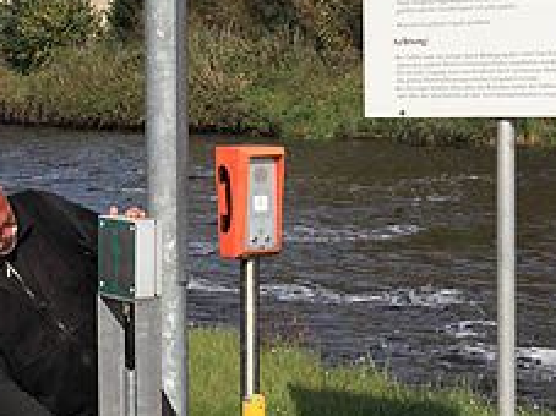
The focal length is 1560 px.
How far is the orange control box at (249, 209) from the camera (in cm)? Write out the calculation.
Edge pixels: (247, 145), (247, 258)
True span ≈ 29.8 cm
Apparent span = 258 − 145 = 113 px
Distance = focal length × true span ÷ apparent span = 1560 × 29.8 ÷ 113 = 411.4 cm
